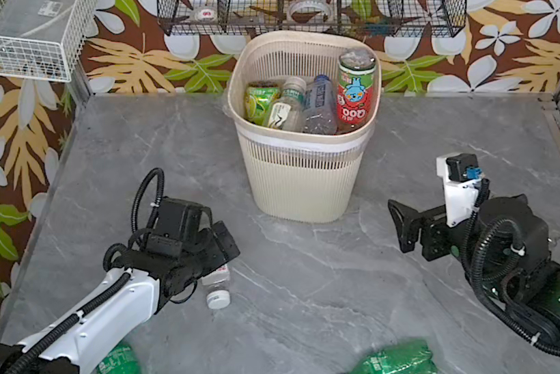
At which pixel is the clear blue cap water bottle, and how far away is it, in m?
(319, 113), 0.847 m
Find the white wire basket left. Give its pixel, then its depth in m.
(27, 9), 0.870 m
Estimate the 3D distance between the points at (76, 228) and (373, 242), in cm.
59.5
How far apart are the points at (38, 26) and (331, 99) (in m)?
0.51
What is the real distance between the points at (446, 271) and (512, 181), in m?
0.29
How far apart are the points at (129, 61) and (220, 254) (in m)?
0.60
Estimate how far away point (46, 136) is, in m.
1.09
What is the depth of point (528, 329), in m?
0.54
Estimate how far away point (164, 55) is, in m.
1.17
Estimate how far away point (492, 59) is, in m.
1.18
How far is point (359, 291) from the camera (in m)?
0.93
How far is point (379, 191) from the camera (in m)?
1.06
